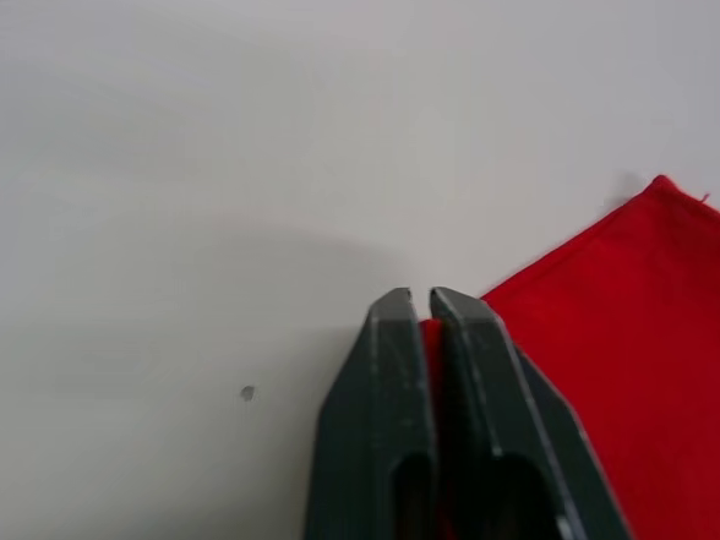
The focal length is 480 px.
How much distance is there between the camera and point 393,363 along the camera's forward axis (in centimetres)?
6.5

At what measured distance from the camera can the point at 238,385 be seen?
3.66 inches

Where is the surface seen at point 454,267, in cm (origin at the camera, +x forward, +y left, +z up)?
(11.3, -2.2, 0.1)

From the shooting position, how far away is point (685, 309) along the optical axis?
0.378 feet

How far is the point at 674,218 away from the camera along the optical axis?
127mm

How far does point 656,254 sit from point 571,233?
23 mm

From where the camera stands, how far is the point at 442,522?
6.3 cm

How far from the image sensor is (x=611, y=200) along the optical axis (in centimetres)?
12.5

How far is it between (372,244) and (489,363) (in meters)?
0.053

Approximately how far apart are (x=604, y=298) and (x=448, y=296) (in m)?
0.055

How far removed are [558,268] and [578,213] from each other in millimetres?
17

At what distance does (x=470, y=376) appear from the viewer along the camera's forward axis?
0.209 feet

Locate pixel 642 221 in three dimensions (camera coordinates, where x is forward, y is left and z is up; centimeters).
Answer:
(12.6, -7.5, 1.3)

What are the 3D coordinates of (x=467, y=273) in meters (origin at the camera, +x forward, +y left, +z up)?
(0.113, -0.025, -0.001)

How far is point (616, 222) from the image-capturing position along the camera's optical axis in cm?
12.5

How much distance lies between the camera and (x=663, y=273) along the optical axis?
0.119m
